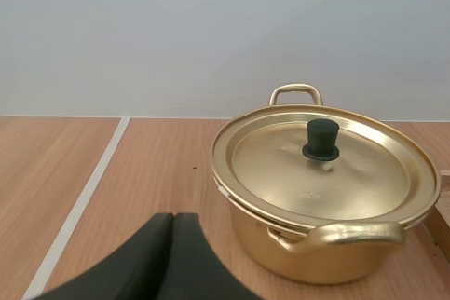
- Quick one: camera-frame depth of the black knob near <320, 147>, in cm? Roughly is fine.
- Somewhere near 27 centimeters.
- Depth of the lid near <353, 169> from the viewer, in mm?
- The camera is 263 millimeters from the lid near <353, 169>.
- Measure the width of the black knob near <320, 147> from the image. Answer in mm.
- 20 millimeters or so.
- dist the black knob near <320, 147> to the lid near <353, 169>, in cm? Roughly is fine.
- About 3 centimeters, straight-line.
